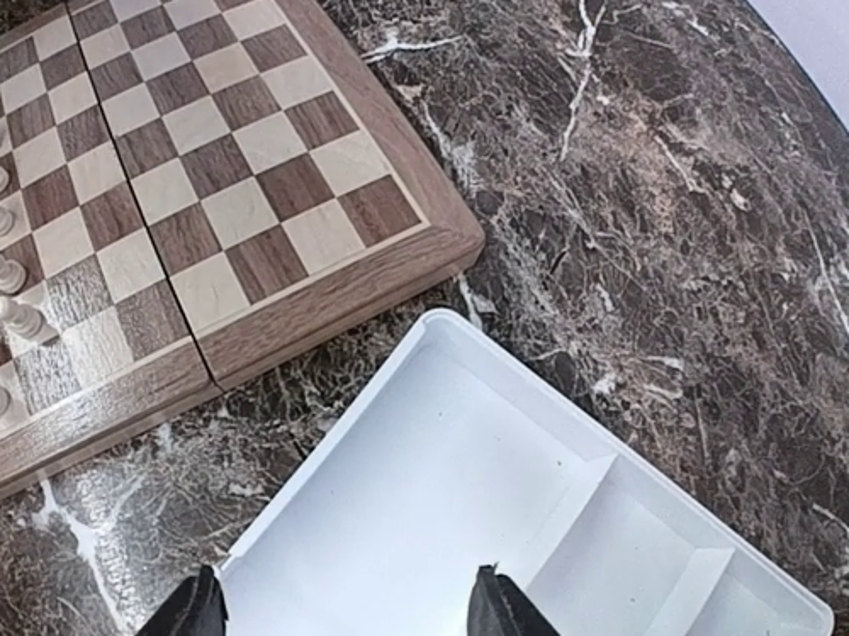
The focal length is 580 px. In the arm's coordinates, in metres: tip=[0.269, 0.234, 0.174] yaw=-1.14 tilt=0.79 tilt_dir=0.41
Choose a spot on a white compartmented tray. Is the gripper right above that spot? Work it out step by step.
White compartmented tray: pixel (459, 465)
Going straight down, the gripper lands at: (339, 546)
Offset right in the image ≈ 0.055 m
Offset up in the image ≈ 0.035 m
Image right, in the arm's axes = (cos(yaw), sin(yaw)) = (cos(-1.14), sin(-1.14)) = (0.418, -0.909)
Image up, in the arm's axes = (-sin(yaw), cos(yaw)) = (0.909, 0.418)
Move = offset right × image right + offset up × image up = 0.055 × (0.418, -0.909) + 0.035 × (0.909, 0.418) = (0.055, -0.035) m
Target = tip + move = (0.269, 0.234) + (0.055, -0.035) = (0.324, 0.199) m
Distance to move = √(0.055² + (-0.035)²) = 0.065 m
Lined up (within 0.02 m)? 0.065 ≥ 0.02, so no
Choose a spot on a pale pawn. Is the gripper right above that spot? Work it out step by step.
Pale pawn: pixel (7, 273)
Going straight down, the gripper lands at: (339, 546)
Offset right in the image ≈ -0.168 m
Offset up in the image ≈ 0.121 m
Image right, in the arm's axes = (cos(yaw), sin(yaw)) = (cos(-1.14), sin(-1.14)) = (0.418, -0.909)
Image up, in the arm's axes = (-sin(yaw), cos(yaw)) = (0.909, 0.418)
Move = offset right × image right + offset up × image up = -0.168 × (0.418, -0.909) + 0.121 × (0.909, 0.418) = (0.040, 0.203) m
Target = tip + move = (0.269, 0.234) + (0.040, 0.203) = (0.309, 0.437) m
Distance to move = √(0.040² + 0.203²) = 0.207 m
Lined up (within 0.02 m)? 0.207 ≥ 0.02, so no
